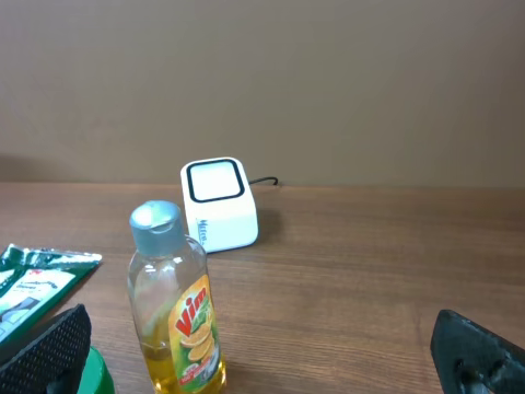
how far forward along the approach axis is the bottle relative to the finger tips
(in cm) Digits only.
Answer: 11.5
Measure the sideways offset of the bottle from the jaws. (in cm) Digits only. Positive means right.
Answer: -6.0
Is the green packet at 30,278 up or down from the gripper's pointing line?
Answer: down
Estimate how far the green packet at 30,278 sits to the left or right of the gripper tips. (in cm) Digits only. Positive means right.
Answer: -27.3
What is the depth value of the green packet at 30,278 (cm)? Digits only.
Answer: 41.2
